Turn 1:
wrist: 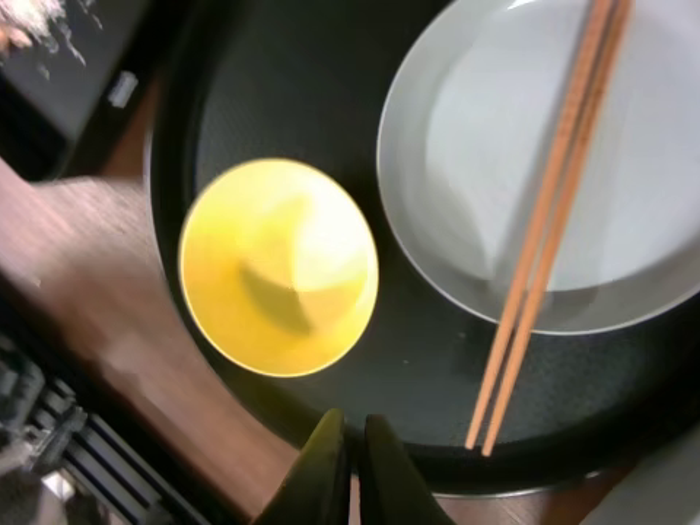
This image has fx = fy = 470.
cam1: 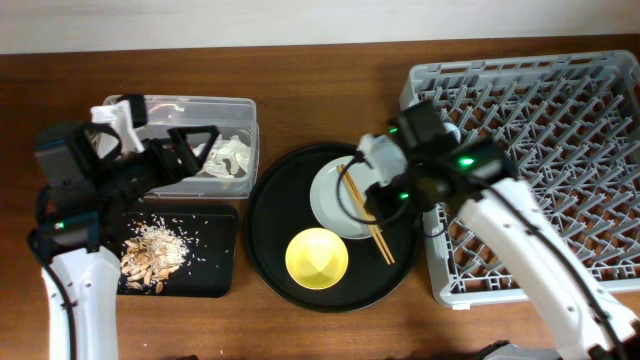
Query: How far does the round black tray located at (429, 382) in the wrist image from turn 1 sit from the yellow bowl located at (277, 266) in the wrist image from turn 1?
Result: 12.1 cm
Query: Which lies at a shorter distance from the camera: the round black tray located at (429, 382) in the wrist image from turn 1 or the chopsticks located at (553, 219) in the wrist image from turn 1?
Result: the chopsticks
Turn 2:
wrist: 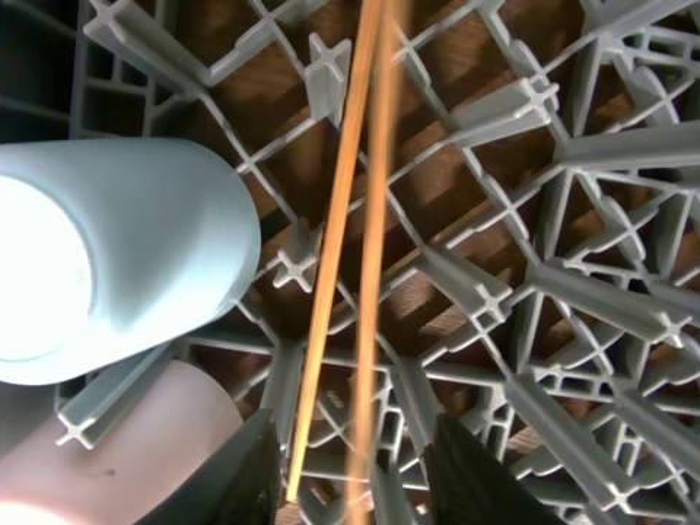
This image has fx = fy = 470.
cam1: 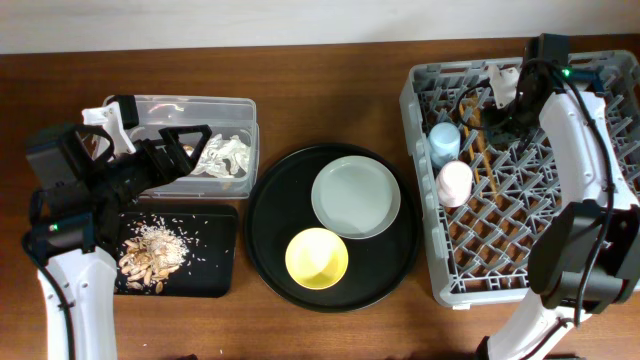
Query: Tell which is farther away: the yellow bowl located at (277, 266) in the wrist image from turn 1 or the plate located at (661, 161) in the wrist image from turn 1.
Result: the yellow bowl
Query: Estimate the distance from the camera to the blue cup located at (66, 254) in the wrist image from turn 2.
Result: 10.6 cm
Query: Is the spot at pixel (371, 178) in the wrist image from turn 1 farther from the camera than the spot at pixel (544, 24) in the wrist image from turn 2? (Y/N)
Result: Y
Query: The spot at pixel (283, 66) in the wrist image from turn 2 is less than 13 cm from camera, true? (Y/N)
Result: N
